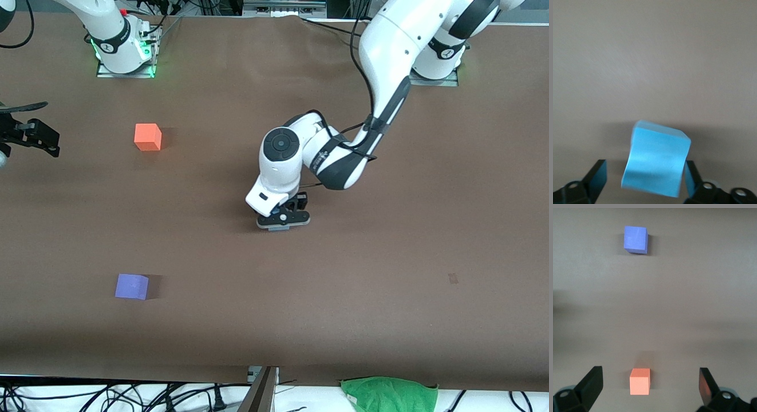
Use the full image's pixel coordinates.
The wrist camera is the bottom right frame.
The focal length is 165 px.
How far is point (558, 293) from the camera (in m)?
0.539
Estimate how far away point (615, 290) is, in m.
0.540
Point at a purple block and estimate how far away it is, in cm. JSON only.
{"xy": [636, 240], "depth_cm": 46.2}
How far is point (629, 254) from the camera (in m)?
0.523
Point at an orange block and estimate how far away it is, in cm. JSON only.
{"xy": [640, 381], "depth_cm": 52.9}
